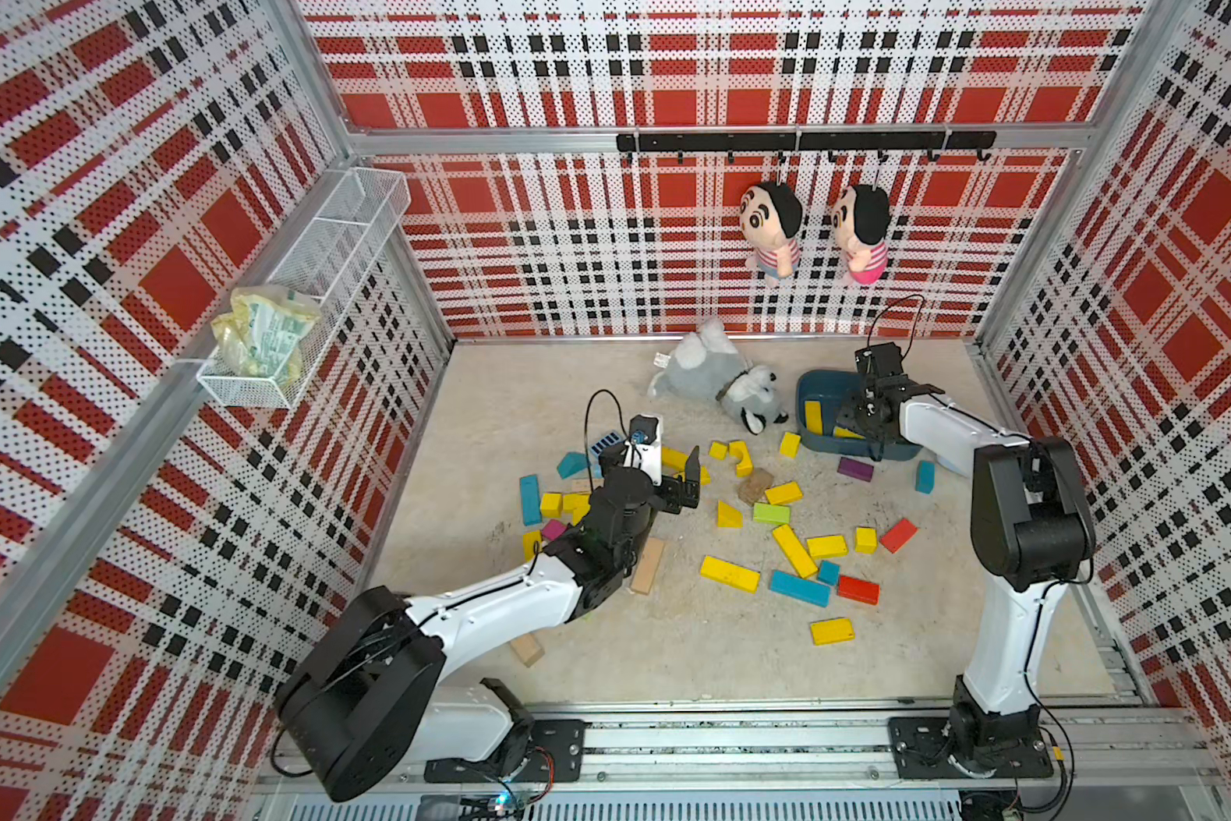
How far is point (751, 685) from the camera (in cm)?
80.3
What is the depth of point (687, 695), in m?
0.80
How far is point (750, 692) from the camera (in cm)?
79.7
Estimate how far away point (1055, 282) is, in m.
1.05
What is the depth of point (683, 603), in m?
0.88
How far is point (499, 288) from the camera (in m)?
1.18
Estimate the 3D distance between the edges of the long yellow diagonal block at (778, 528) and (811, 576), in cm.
9.1
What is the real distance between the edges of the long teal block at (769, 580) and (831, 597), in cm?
9.7
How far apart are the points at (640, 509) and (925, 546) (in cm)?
55.2
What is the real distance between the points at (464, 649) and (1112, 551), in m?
0.97
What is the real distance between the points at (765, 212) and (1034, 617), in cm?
67.1
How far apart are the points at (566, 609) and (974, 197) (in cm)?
96.1
